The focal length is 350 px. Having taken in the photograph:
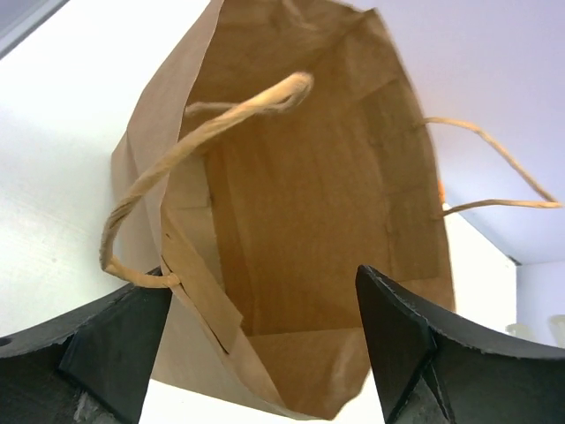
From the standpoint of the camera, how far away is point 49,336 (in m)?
0.076

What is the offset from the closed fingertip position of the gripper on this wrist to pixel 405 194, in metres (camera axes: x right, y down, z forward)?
(0.097, -0.039, 0.111)

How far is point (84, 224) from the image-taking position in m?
0.382

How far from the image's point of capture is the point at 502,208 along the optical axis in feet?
2.610

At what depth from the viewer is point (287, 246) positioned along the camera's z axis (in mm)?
370

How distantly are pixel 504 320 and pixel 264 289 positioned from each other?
2.338 ft

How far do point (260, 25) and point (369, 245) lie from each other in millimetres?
184

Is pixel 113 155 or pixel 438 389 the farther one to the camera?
pixel 113 155

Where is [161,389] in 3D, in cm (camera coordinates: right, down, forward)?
(-14.2, 19.4, 38.0)

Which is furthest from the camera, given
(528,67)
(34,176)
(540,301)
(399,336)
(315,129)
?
(540,301)

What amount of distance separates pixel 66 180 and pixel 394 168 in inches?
13.82

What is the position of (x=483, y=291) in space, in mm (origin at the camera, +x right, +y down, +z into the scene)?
(460, 182, 803)

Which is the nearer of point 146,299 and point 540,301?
point 146,299

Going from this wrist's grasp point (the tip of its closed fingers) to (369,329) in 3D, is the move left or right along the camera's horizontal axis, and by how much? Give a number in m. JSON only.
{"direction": "right", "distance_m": 0.039}

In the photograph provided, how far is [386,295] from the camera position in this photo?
111 millimetres

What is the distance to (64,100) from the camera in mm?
404

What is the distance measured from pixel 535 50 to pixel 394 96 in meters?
0.393

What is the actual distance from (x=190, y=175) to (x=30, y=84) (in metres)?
0.203

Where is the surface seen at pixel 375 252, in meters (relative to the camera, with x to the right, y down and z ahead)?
(0.070, 0.030, 0.277)

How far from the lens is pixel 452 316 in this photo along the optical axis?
9.2cm

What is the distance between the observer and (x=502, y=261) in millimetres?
894

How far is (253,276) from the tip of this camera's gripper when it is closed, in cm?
27.9

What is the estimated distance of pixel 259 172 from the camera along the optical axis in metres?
0.397

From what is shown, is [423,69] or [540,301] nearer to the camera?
[423,69]

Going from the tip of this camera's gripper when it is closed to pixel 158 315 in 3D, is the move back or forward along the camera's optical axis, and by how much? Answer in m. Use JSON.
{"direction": "back", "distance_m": 0.020}

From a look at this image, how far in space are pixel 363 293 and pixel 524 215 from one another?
83.1 centimetres

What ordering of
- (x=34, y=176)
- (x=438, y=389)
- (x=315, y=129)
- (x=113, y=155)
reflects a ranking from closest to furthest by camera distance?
(x=438, y=389) → (x=315, y=129) → (x=34, y=176) → (x=113, y=155)
